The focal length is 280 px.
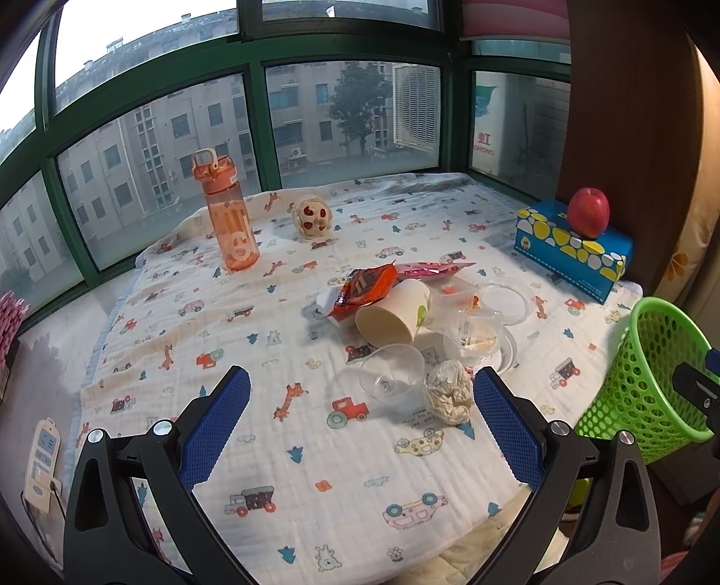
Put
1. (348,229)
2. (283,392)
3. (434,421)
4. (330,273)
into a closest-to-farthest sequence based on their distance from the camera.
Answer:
(434,421), (283,392), (330,273), (348,229)

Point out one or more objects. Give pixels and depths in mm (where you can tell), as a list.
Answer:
- tipped paper cup (396,315): 294 mm
- lidded clear tub (477,335)
- orange water bottle (227,212)
- clear plastic cup (393,376)
- crumpled tissue wad (448,396): 239 mm
- small round toy (313,218): 529 mm

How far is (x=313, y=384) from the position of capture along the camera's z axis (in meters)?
0.302

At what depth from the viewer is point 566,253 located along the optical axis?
37.7 cm

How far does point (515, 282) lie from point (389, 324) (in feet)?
0.840

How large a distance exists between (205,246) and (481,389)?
65.9cm

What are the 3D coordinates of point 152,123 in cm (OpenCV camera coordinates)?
(-50.8, -40.6, 43.1)

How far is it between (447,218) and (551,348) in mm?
394

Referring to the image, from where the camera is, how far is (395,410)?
270 millimetres

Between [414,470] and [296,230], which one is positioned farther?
[296,230]

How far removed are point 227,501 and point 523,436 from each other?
10.71 inches

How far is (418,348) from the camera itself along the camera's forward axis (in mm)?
334

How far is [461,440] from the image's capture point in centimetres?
23.2

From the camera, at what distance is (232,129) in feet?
1.802

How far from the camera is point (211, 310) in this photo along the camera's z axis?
41.0cm

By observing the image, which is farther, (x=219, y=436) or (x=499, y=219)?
(x=499, y=219)

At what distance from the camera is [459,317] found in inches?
11.95

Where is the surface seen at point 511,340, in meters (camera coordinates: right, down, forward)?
(0.196, 0.065, 0.324)
